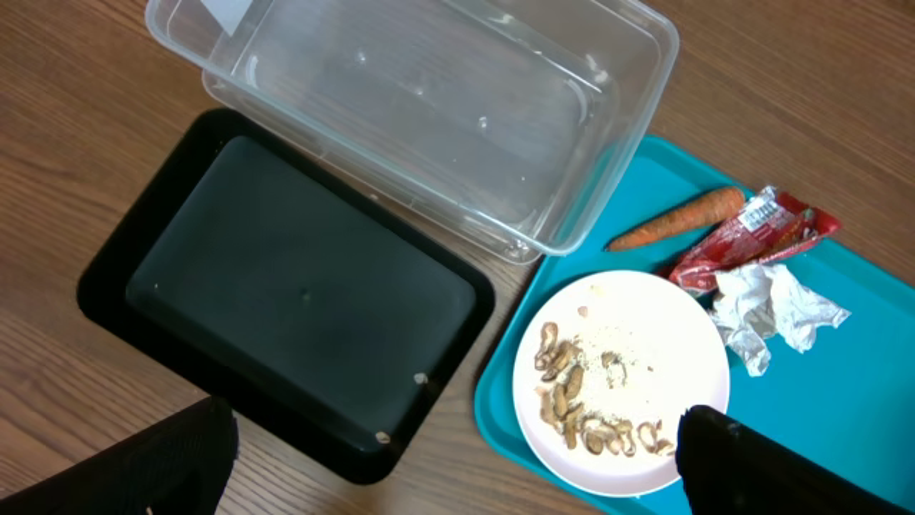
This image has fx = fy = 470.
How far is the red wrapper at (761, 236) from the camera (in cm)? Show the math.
True size: about 12.3 cm
Edges: (687, 288), (807, 205)
Size in pixels = sqrt((807 - 687)^2 + (288 - 205)^2) = 146 px
Distance = focal length * true size / size in pixels = 470 * 12.3 / 146 = 39.6 cm
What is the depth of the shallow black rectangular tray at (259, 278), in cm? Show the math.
True size: about 27.7 cm
Edges: (139, 200), (438, 391)
Size in pixels = sqrt((438 - 139)^2 + (391 - 200)^2) = 355 px
Distance = focal length * true size / size in pixels = 470 * 27.7 / 355 = 36.7 cm
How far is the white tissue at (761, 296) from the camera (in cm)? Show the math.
True size: about 8.0 cm
Edges: (739, 268), (804, 350)
Size in pixels = sqrt((804 - 739)^2 + (350 - 268)^2) = 105 px
Distance = focal length * true size / size in pixels = 470 * 8.0 / 105 = 35.8 cm
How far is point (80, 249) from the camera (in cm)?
36.8
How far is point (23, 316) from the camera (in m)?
0.362
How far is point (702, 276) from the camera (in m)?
0.394
